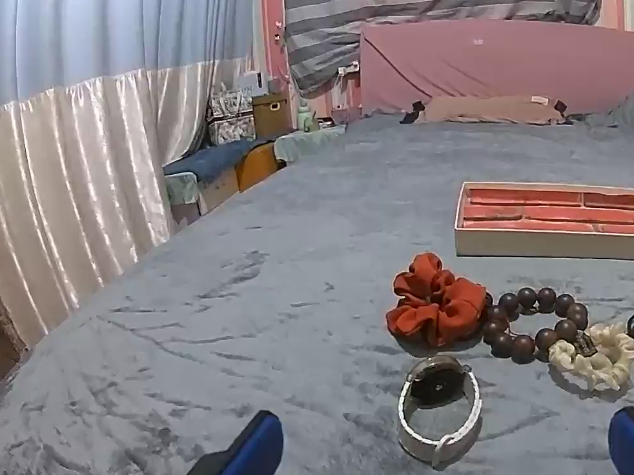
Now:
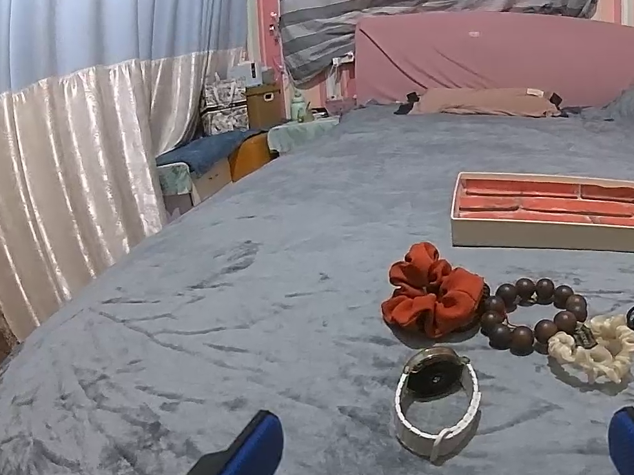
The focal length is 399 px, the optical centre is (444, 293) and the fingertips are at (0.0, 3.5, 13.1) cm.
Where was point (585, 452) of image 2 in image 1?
[582, 457]
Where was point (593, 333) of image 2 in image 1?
[593, 341]
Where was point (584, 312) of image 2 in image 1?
[585, 320]
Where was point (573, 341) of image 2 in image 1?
[573, 349]
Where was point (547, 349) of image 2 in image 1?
[548, 357]
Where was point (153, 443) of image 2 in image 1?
[162, 448]
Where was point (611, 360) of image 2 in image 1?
[610, 367]
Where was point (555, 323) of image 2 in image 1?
[556, 331]
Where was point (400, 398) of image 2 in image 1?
[403, 405]
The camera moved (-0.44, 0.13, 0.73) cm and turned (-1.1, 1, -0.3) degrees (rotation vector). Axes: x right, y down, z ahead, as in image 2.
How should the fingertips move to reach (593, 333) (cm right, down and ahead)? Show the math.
In image 1: (593, 341)
Lens distortion: small
With the camera's turn undone = (593, 341) rotated by (1.1, -1, 0.3) degrees = (585, 334)
Shift in x = 585 - 593 = -8 px, too small to triangulate
Depth by eye ≈ 30.4 cm
Right of the camera ≈ 11.9 cm
Down from the camera ≈ 3.2 cm
From the fingertips = (right, down, depth) - fingertips = (11.9, 3.2, 30.4) - (0.0, 3.5, 13.1) = (11.9, -0.3, 17.3) cm
Between the fingers? no
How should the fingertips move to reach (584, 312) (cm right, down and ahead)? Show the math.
In image 1: (585, 320)
Lens distortion: small
With the camera's turn undone = (585, 320) rotated by (1.1, -1, 0.3) degrees = (577, 313)
Shift in x = 577 - 584 = -7 px, too small to triangulate
Depth by eye ≈ 32.5 cm
Right of the camera ≈ 11.9 cm
Down from the camera ≈ 1.6 cm
From the fingertips = (right, down, depth) - fingertips = (11.9, 1.6, 32.5) - (0.0, 3.5, 13.1) = (11.9, -1.9, 19.4) cm
Between the fingers? no
